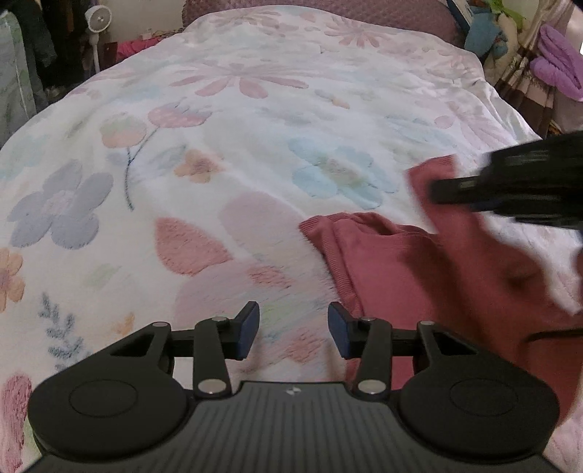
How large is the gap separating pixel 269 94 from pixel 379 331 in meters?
0.542

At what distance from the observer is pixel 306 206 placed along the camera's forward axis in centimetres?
30.9

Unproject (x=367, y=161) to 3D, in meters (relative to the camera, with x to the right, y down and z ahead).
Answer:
(0.113, -0.123, 0.388)

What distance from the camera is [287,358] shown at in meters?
0.180

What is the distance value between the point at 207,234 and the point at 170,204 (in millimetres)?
71

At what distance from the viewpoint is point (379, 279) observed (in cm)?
21.7

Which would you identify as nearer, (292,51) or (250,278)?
(250,278)

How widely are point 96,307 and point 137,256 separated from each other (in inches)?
2.56

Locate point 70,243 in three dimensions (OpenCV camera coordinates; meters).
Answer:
(-0.243, 0.002, 0.222)

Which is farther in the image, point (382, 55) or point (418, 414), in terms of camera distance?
point (382, 55)

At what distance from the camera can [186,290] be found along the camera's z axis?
20.7cm

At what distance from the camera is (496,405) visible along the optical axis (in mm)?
41

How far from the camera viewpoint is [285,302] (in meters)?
0.207

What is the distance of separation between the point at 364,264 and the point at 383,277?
0.068 feet

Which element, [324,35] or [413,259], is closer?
[413,259]

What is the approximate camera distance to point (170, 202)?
0.901 feet

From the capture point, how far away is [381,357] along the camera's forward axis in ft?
0.238

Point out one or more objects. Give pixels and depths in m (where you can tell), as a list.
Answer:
- mauve quilted pillow [328,9]
- white fleece bedspread [254,153]: 0.359 m
- small pink ribbed-knit garment [411,276]: 0.220 m
